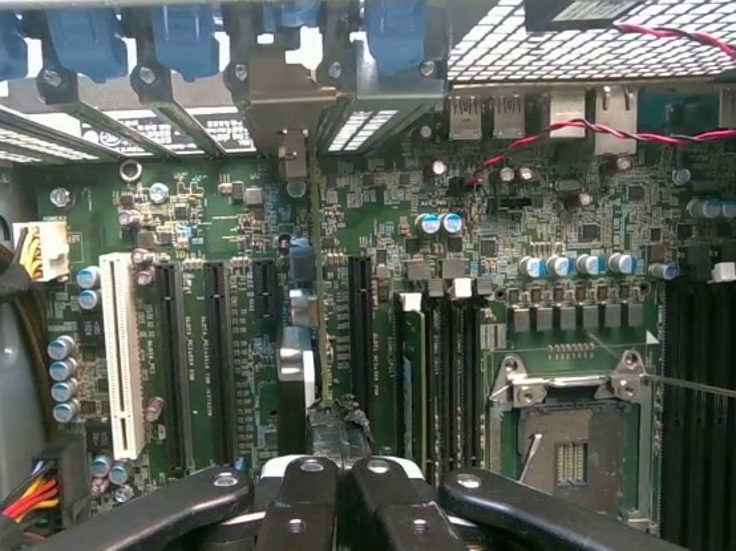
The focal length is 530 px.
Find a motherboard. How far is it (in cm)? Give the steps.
Position in the image: (462, 311)
Edges: (50, 309), (663, 332)
Size in pixels = √((663 − 50)² + (332 − 309)²) = 613 px
Actual size ≈ 27.3 cm
Distance from the camera = focal length × actual size / size in pixels = 530 × 27.3 / 613 = 23.6 cm
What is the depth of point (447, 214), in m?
0.226
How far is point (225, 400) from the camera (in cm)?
22.8
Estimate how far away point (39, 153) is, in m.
0.184
